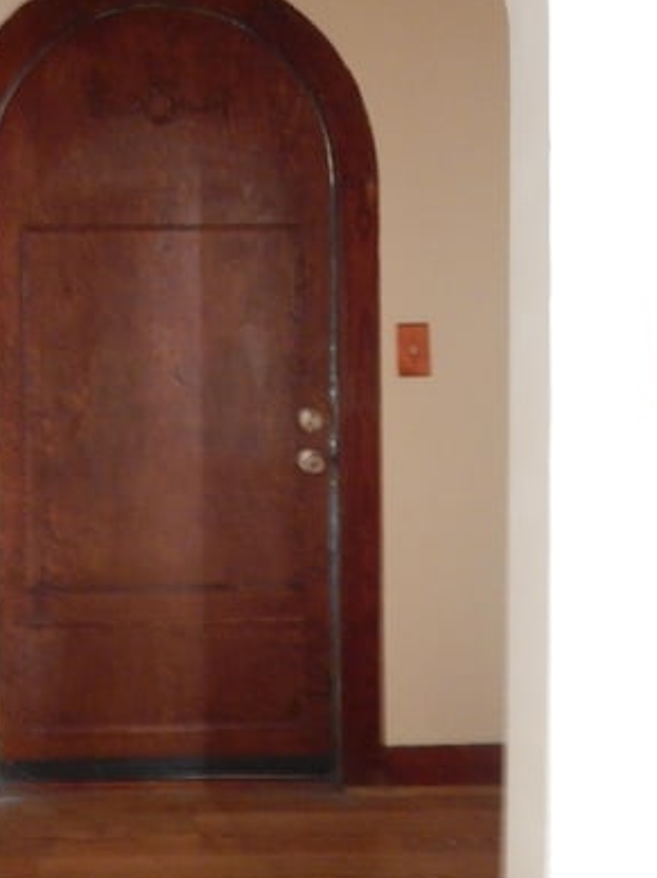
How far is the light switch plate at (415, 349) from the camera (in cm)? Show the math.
Endpoints: (412, 322), (414, 378)
True span ≈ 13.8 cm
Apparent span = √((414 − 412)² + (378 − 322)²) = 56 px
Focal length ≈ 1270 px
Depth = focal length × true span ÷ apparent span = 1270 × 13.8 ÷ 56 = 313.0 cm
